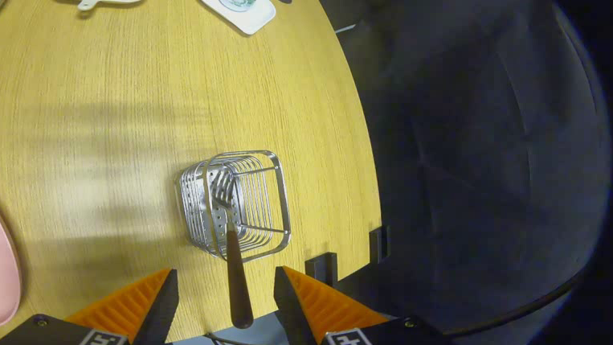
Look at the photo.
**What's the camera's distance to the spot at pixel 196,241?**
25.6 centimetres

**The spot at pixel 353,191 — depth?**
49.5 centimetres

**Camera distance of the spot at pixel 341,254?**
45.1 centimetres

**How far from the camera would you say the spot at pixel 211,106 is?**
31.8 centimetres

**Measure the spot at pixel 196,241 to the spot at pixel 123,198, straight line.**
9.7 centimetres

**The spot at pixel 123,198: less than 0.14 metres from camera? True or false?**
false

